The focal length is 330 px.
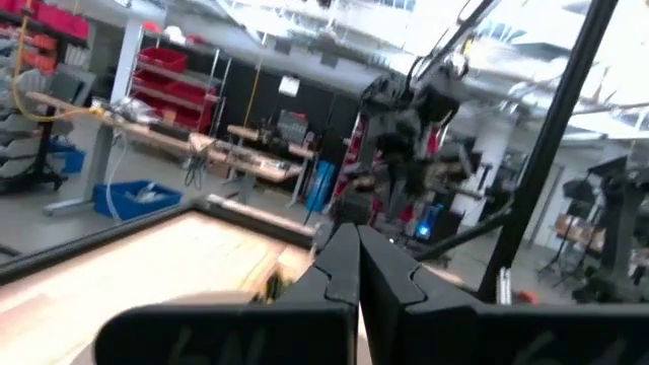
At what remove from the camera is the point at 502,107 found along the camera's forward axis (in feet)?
15.28

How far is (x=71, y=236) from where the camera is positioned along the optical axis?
2.15 m

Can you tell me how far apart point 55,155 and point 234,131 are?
92.80 inches

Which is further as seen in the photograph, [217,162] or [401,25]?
[401,25]

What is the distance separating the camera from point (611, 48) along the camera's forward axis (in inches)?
147.95

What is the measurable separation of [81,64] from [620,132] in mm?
6318

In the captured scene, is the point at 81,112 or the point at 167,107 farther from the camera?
the point at 167,107

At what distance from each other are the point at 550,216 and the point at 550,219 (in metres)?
0.04

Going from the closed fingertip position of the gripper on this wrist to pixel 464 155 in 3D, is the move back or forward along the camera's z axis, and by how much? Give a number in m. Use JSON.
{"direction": "forward", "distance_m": 0.318}

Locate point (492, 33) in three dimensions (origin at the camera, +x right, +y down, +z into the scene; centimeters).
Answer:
(214.8, -197.2, 423.1)

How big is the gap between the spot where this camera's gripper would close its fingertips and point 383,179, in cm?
36.8

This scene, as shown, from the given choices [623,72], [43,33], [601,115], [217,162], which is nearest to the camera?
[217,162]

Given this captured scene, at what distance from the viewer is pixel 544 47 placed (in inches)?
163.75

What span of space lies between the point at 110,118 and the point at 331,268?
2.61 meters

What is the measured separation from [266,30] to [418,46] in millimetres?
2221

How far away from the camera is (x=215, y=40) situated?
16.093 feet

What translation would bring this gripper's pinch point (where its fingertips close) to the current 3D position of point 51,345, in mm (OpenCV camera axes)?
(-281, 138, 209)

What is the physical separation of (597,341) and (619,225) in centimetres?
95.5

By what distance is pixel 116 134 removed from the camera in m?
2.68

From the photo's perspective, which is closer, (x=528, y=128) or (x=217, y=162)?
(x=217, y=162)

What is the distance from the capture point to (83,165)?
10.368 feet

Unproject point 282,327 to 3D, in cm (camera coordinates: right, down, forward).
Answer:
(-0.5, 1.5, 3.5)

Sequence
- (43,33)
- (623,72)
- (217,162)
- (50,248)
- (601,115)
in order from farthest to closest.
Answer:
(601,115), (623,72), (43,33), (217,162), (50,248)

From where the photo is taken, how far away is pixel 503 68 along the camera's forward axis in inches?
176.16

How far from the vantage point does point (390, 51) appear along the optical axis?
4873mm

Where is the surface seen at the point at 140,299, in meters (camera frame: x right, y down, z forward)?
(-0.244, 0.149, 0.425)

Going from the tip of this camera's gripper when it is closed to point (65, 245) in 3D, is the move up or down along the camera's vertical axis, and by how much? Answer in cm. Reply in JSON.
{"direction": "down", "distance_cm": 6.7}
